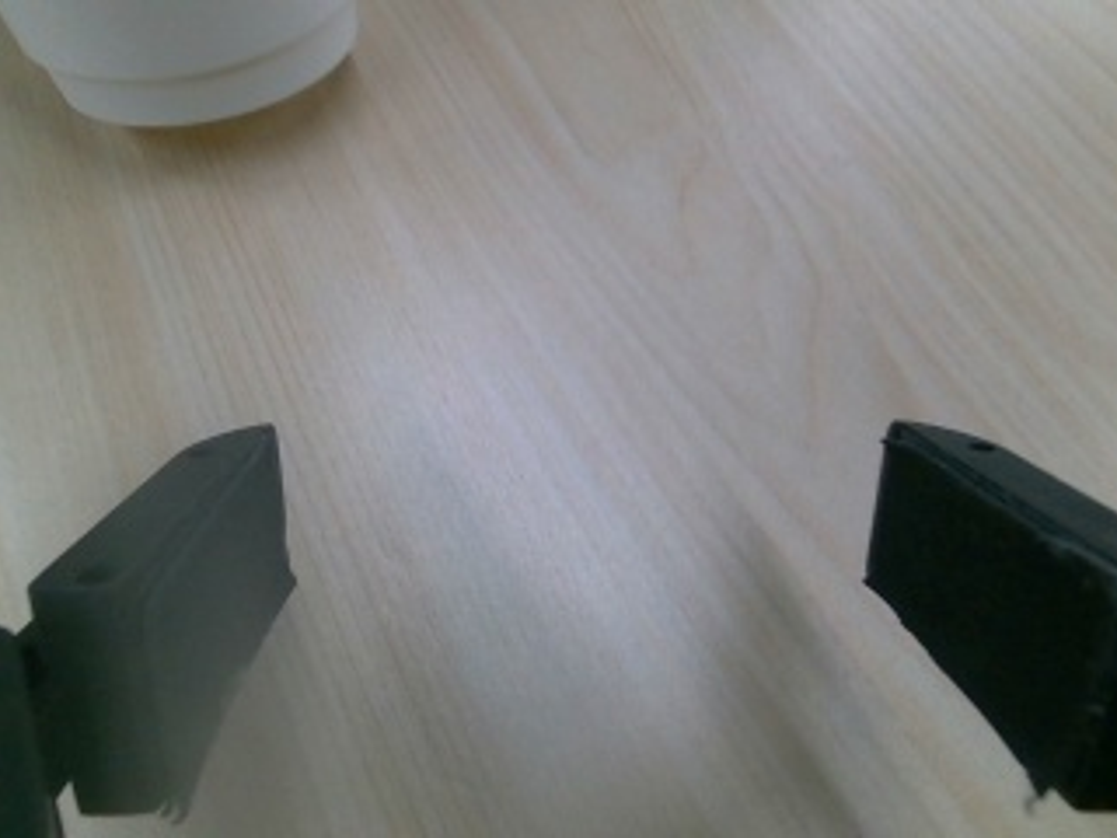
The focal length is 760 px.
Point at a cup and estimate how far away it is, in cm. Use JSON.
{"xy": [155, 61], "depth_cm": 13.0}
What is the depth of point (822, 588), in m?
0.126
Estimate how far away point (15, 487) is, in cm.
12.9
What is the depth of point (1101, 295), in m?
0.151
